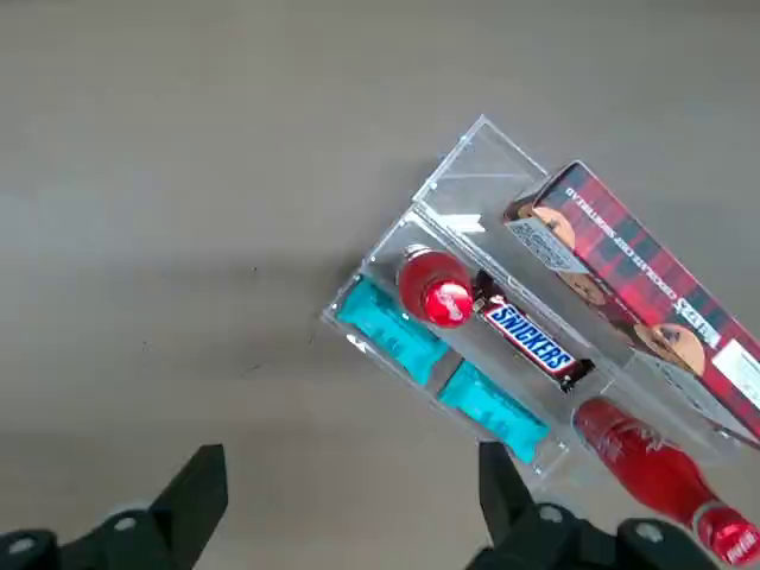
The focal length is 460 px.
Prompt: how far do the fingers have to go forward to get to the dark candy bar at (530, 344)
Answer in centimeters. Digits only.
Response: 26

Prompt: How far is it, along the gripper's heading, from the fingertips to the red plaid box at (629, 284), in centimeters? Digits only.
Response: 13

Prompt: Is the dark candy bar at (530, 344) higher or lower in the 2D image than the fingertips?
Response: higher

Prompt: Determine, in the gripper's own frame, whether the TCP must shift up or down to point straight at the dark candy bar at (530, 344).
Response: down

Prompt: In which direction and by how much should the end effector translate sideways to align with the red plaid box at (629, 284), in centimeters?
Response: right: 16

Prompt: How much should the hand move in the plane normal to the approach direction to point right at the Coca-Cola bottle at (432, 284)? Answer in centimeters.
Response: right: 4 and up: 4

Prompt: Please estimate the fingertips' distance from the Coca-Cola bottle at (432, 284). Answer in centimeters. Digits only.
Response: 12

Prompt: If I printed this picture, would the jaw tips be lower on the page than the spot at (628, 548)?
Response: no

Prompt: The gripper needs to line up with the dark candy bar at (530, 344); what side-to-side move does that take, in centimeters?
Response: right: 14

